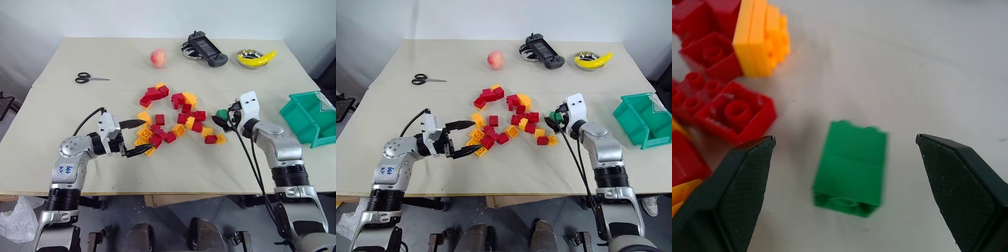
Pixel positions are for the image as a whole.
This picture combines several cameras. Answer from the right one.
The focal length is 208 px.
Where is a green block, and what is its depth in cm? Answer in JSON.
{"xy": [851, 168], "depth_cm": 11.0}
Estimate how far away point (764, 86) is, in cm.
16.8
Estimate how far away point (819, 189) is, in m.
0.10
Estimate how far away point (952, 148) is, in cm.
7.6
